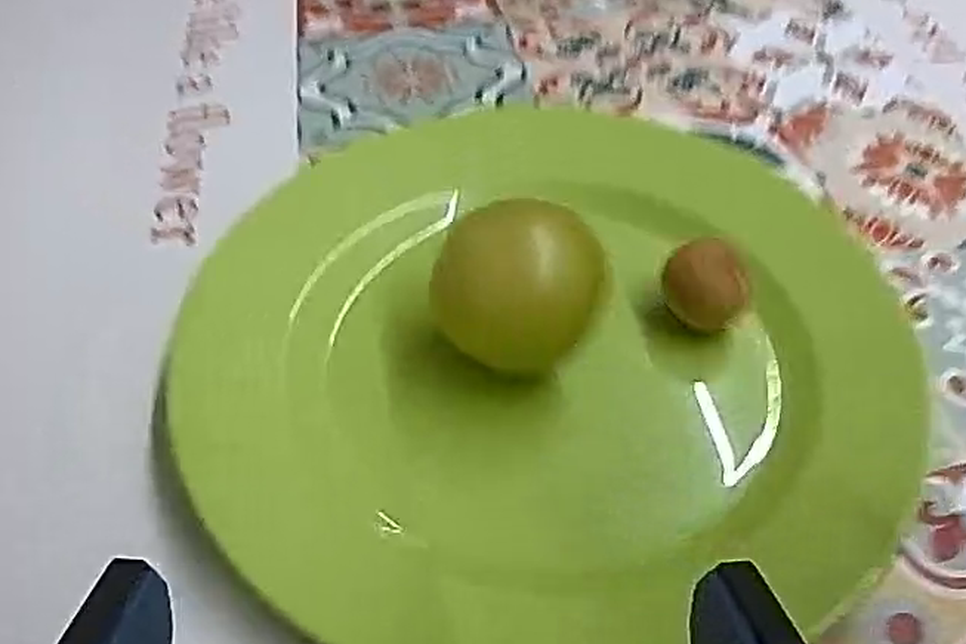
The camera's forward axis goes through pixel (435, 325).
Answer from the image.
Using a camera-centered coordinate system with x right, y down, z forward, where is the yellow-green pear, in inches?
(0.9, -0.6, 9.0)
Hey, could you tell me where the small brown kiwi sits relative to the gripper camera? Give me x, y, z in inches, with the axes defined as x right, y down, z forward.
(3.1, -0.7, 10.1)
